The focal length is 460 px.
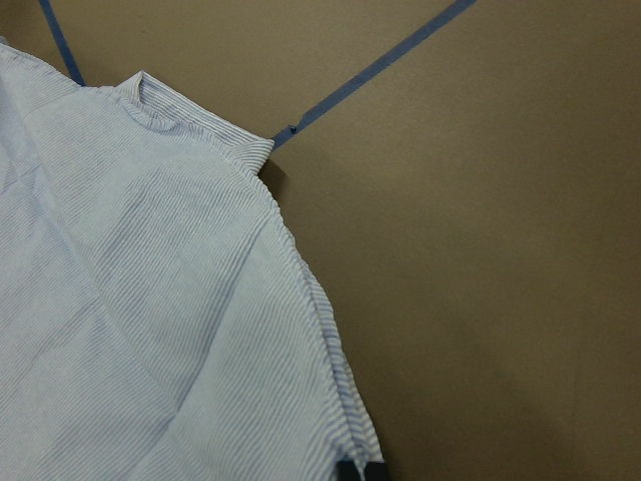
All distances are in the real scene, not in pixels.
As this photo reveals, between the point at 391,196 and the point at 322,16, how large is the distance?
0.162m

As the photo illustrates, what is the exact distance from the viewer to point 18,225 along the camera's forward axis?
0.326 metres

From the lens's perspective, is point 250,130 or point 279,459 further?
point 250,130

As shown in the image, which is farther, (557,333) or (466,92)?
(466,92)

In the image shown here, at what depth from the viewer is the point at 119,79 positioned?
398mm

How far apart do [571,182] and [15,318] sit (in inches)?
13.76

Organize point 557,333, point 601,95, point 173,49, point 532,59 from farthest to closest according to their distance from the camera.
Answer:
1. point 173,49
2. point 532,59
3. point 601,95
4. point 557,333

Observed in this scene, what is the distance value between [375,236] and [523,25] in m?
0.168

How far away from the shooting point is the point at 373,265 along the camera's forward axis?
0.275 meters

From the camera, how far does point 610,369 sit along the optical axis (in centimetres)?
22.3

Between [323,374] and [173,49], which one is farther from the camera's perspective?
[173,49]

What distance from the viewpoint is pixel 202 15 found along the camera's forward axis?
39.3 centimetres

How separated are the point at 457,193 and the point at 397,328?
0.087m

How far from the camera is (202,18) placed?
39.2cm

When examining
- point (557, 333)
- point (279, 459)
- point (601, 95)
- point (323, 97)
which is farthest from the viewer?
point (323, 97)

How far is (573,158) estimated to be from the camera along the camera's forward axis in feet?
0.854

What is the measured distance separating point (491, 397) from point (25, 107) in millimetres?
391

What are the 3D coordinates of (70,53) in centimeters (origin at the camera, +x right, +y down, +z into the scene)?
(-23.5, -17.3, 43.2)

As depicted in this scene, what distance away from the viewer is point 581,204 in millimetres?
251

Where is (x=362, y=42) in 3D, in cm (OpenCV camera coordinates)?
(2.9, -14.0, 33.1)

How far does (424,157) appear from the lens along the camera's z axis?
0.288 metres

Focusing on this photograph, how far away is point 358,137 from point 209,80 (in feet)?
0.457

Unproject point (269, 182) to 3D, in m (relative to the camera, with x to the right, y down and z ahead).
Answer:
(-0.035, -0.038, 0.315)
